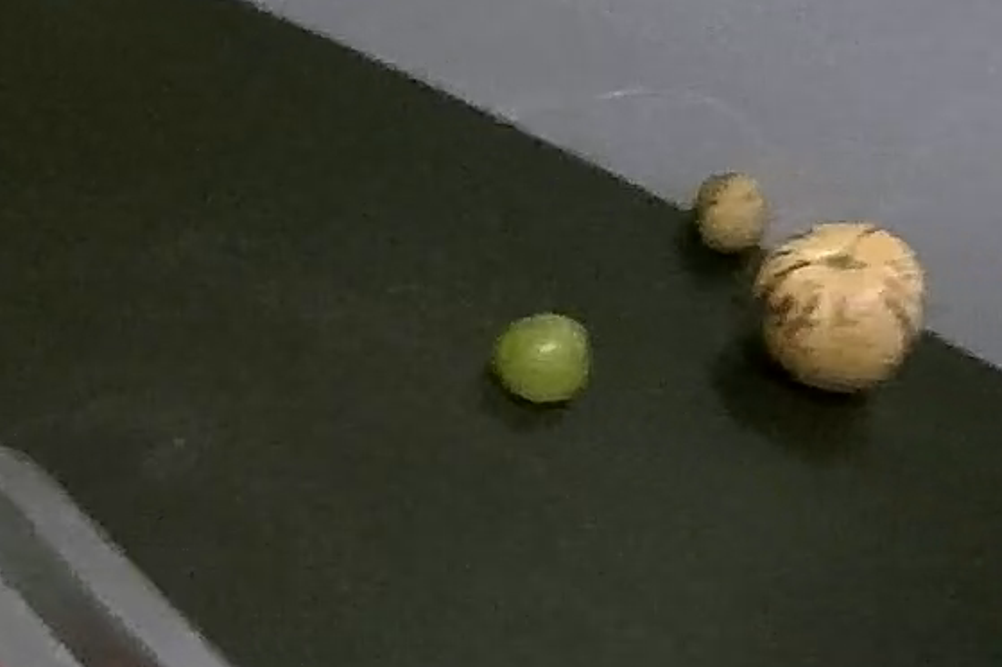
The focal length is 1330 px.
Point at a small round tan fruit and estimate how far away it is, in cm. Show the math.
Position in the image: (841, 298)
Opposite edges: (839, 223), (839, 391)
Size in pixels = 391 − 223 = 168 px
Real size ≈ 5.2 cm
Distance = focal length × real size / size in pixels = 1330 × 5.2 / 168 = 41.2 cm
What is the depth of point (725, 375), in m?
0.415
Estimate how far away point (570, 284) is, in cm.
42.1
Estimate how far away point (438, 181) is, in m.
0.437
